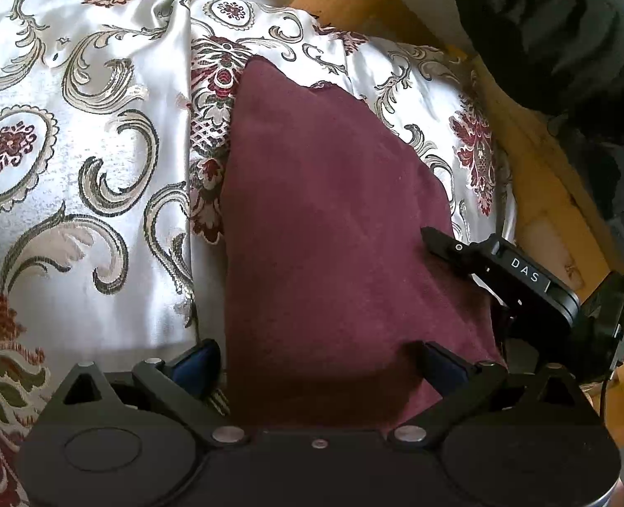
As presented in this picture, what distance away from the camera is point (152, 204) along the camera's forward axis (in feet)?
0.501

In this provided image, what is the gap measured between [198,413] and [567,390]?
0.341 feet

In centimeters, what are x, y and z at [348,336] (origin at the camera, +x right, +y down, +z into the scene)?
(1.7, 3.8, 13.8)

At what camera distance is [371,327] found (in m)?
0.143

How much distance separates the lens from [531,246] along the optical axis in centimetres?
43.8

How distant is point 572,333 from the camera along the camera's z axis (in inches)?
5.79

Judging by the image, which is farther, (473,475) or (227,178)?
(227,178)

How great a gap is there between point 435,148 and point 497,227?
0.166m

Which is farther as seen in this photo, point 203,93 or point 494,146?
point 494,146

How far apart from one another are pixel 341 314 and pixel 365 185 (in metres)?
0.091

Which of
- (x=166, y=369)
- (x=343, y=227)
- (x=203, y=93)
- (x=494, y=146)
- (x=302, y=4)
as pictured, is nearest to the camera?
(x=166, y=369)

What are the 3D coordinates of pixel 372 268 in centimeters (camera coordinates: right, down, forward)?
(3.1, 0.8, 15.9)

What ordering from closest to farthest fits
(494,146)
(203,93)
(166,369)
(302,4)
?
(166,369) → (203,93) → (302,4) → (494,146)

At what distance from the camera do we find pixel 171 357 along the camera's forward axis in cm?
13.1

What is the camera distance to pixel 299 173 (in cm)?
17.1

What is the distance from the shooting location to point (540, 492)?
0.099 ft

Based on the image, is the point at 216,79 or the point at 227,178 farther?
the point at 216,79

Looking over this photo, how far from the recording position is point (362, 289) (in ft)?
0.498

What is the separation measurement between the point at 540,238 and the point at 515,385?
48.4cm

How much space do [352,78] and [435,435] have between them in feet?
1.144

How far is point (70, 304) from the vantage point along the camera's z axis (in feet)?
0.356

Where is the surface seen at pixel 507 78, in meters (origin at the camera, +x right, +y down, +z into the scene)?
(0.245, -0.228, 0.290)

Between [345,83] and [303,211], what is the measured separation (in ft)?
0.673
